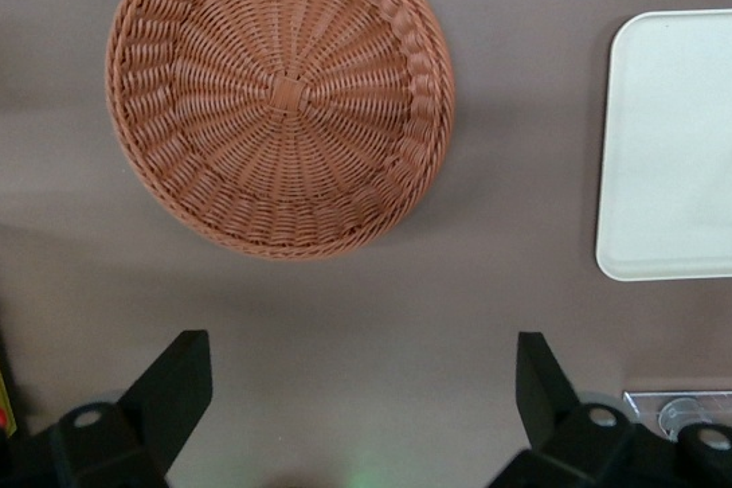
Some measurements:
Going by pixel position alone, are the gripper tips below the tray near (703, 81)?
yes
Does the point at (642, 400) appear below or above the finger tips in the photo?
below
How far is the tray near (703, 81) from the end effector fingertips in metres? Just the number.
0.450
